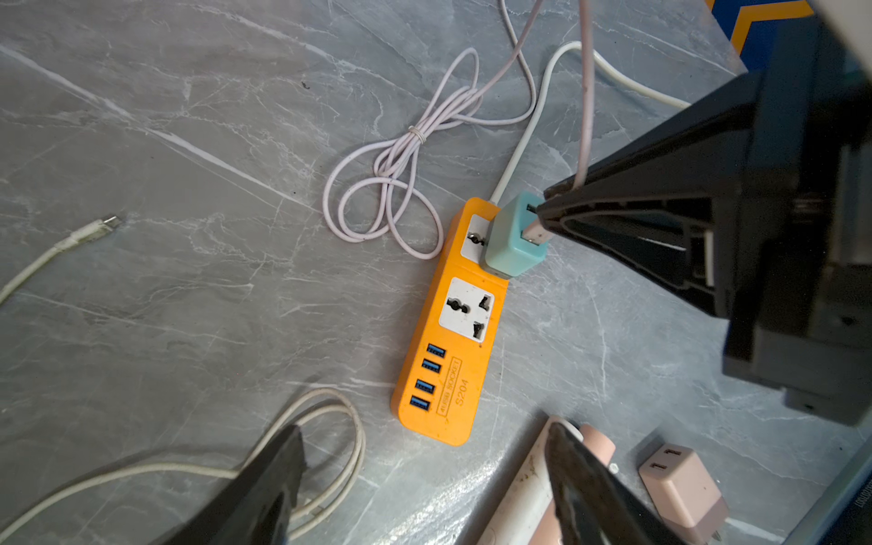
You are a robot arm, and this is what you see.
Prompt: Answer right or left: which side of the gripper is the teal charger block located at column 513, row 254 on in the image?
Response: right

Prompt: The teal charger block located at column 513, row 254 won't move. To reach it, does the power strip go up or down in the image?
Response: up

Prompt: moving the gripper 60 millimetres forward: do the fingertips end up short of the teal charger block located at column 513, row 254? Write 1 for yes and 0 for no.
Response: 1

